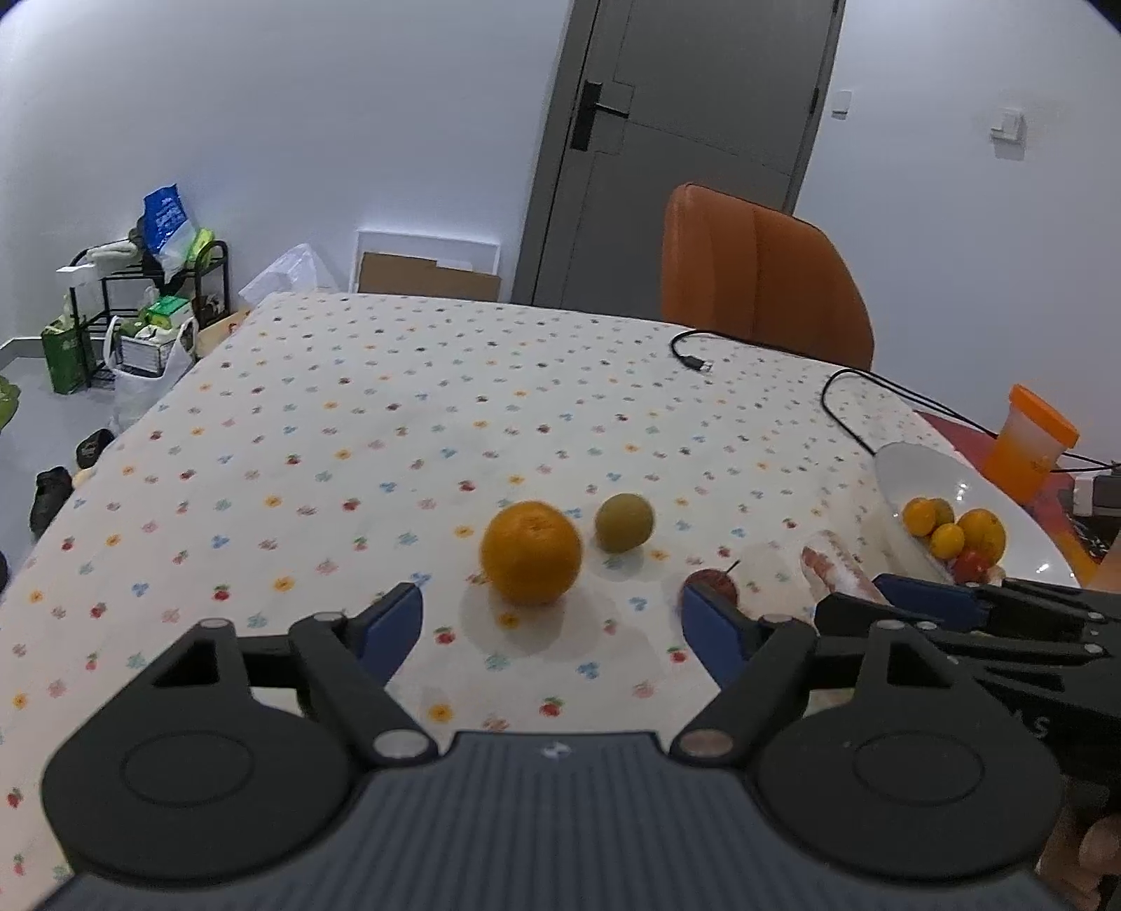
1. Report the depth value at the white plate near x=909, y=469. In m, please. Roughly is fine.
0.31 metres
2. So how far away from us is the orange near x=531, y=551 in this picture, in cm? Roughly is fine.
18 centimetres
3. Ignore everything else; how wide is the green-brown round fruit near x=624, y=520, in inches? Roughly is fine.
1 inch
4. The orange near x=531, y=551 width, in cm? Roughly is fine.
4 centimetres
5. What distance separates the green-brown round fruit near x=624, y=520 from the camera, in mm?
224 millimetres
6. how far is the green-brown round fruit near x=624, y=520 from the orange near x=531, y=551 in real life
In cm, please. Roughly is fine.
6 centimetres
